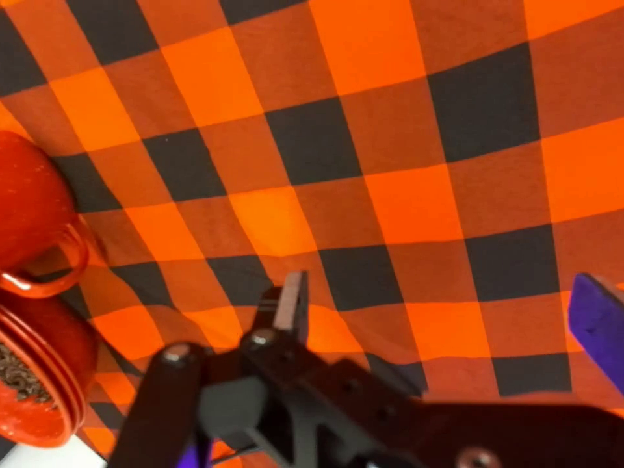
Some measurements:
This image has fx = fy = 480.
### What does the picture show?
A wrist or gripper camera's view of a checkered cloth with red crockery at the left edge and dark gripper parts at the bottom.

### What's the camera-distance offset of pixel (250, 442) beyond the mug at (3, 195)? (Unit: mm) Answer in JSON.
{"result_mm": 109}

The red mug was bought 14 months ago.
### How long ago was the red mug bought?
The red mug was bought 14 months ago.

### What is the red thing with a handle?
A mug

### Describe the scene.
A checkered orange and black cloth covers most of the view. At the left edge are a red mug and a round red container with small dark pieces inside. Dark gripper parts fill the bottom, and a purple object pokes in at the right.

